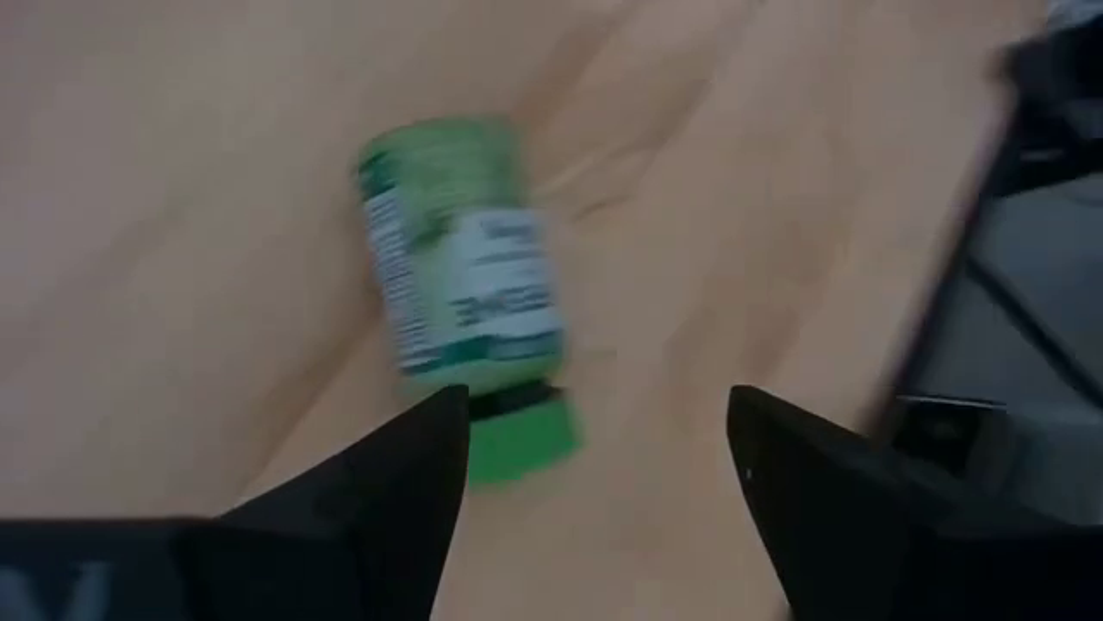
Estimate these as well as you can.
> What's the grasp width for the green medicine bottle (inches)? Return JSON.
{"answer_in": 1.8}
> What's the z-distance of the green cap from the camera (inches)? Return JSON.
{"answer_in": 5.8}
> In the real world, how long is the green medicine bottle (inches)? Return JSON.
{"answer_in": 3.8}
> Can you tell how far the green medicine bottle is from the camera (inches)? Return JSON.
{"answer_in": 5.8}
